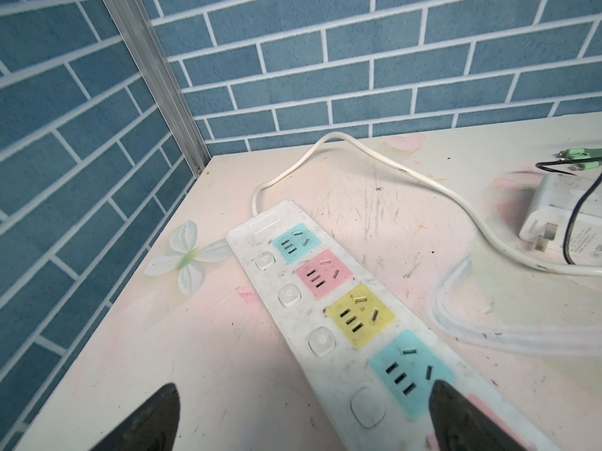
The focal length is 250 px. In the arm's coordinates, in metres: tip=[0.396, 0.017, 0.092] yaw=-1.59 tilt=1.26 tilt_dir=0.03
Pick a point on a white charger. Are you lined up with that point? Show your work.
White charger: at (601, 229)
Spot straight below the gripper: (321, 444)
Gap right in the image ≈ 0.215 m
Gap up in the image ≈ 0.105 m
Image right, in the arm's axes = (cos(yaw), sin(yaw)) = (cos(-1.59), sin(-1.59)) = (-0.019, -1.000)
Image up, in the arm's axes = (-sin(yaw), cos(yaw)) = (1.000, -0.019)
Move = gap right × image right + gap up × image up = 0.215 × (-0.019, -1.000) + 0.105 × (1.000, -0.019) = (0.101, -0.217) m
Goal = tip + move = (0.396, 0.017) + (0.101, -0.217) = (0.497, -0.200) m
Distance to move = √(0.101² + (-0.217)²) = 0.239 m
Lined up (within 0.02 m)? 0.239 ≥ 0.02, so no
